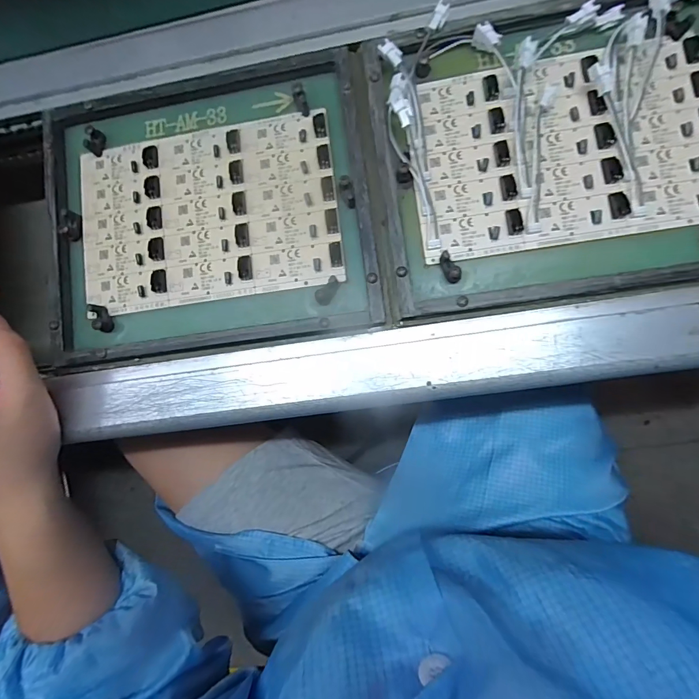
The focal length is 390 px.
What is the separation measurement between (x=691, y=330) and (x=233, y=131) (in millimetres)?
330

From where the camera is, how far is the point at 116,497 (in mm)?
1002

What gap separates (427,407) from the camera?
503mm

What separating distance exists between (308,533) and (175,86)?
43.3 centimetres

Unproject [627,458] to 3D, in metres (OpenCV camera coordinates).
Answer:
(0.678, 0.264, 0.965)

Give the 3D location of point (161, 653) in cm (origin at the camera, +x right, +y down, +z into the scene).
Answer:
(-13.8, 22.1, 28.6)

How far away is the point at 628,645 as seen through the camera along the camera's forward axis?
207mm

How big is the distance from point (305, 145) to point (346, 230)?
7.1cm

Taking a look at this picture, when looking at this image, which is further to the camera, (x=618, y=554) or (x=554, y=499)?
(x=554, y=499)

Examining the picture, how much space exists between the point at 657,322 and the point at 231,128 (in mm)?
314

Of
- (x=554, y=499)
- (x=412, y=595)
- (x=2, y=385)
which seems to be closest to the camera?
(x=2, y=385)

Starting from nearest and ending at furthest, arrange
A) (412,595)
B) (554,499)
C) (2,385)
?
(2,385)
(412,595)
(554,499)

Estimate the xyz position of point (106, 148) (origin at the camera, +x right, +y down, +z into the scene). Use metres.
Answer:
(-0.188, -0.155, 0.292)

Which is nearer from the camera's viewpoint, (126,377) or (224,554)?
(126,377)

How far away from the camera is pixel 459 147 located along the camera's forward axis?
10.43 inches

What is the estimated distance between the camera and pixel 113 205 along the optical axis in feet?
0.94

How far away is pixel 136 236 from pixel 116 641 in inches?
11.11

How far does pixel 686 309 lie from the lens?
0.23 m

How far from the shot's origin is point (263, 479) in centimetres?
44.4

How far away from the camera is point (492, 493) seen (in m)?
0.41

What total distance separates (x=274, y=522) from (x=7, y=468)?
0.26 metres

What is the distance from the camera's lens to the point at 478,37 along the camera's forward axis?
257 millimetres

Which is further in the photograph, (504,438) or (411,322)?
(504,438)
